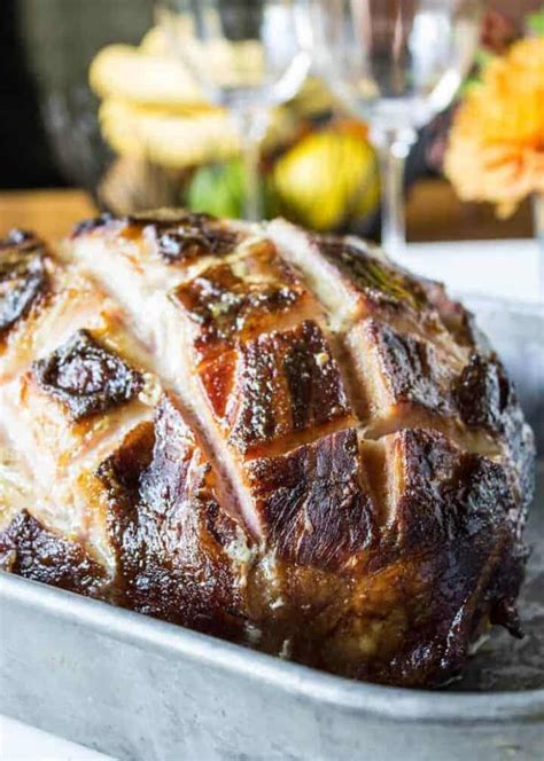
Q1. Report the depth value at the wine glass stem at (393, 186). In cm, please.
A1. About 102.7 cm.

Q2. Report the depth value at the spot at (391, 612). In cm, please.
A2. About 59.1 cm.

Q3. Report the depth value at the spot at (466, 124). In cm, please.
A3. About 97.8 cm.

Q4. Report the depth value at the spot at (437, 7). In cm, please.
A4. About 92.0 cm.

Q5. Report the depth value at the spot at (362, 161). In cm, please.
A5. About 119.3 cm.

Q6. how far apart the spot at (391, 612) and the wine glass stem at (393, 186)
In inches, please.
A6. About 18.6 in.

